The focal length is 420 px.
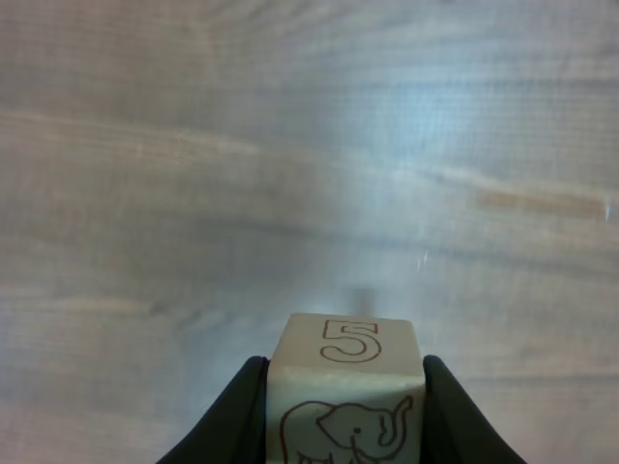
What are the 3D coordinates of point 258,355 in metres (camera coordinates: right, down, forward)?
(-0.048, 0.118, 0.405)

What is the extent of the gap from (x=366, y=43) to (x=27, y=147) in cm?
31.0

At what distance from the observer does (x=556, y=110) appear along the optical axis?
35.6 centimetres

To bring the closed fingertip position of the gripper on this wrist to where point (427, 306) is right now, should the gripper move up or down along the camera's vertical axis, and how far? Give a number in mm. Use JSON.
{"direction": "down", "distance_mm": 36}

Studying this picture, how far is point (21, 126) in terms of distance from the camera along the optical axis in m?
0.378

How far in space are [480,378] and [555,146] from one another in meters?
0.230

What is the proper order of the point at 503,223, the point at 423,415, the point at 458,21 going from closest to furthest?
the point at 423,415 → the point at 458,21 → the point at 503,223

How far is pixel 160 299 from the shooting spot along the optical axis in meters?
0.399

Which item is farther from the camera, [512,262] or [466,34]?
[512,262]

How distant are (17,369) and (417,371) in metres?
0.464

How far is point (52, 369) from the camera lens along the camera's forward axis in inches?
16.39

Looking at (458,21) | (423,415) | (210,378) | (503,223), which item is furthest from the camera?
(210,378)

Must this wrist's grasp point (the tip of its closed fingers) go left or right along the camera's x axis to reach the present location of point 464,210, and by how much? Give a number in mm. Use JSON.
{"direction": "right", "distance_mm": 137}

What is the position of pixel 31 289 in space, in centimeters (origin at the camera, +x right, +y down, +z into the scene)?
(-25.9, 5.4, 40.3)

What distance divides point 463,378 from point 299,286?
185mm

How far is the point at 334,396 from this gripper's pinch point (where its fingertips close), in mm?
14

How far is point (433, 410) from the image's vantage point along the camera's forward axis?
71 mm

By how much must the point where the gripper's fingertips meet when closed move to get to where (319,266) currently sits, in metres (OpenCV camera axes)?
(0.005, -0.002, 0.293)

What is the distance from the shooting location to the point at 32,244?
15.57 inches

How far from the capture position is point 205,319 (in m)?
0.401

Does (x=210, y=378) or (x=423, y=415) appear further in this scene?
(x=210, y=378)

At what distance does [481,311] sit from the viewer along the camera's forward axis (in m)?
0.389

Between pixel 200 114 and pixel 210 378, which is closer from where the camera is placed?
pixel 200 114

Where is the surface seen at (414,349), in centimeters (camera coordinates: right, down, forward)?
(2.3, 2.6, 9.1)

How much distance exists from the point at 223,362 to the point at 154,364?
0.067 meters

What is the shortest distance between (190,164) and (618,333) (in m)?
0.436

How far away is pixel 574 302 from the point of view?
15.12 inches
